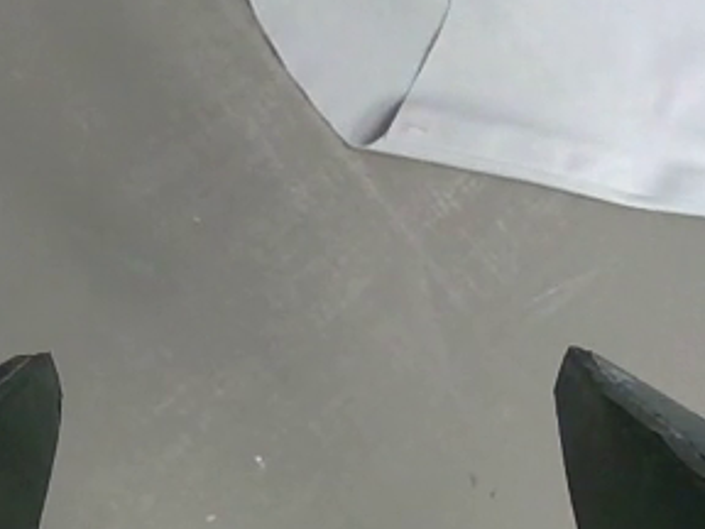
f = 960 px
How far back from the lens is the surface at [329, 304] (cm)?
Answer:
28.0 centimetres.
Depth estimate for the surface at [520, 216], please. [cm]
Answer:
About 29.8 centimetres.
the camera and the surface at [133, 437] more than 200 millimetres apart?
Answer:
yep
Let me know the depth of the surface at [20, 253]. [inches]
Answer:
9.8 inches or so.
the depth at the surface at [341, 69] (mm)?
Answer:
Estimated at 274 millimetres.
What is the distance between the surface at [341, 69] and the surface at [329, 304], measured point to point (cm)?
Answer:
They're about 6.8 centimetres apart.
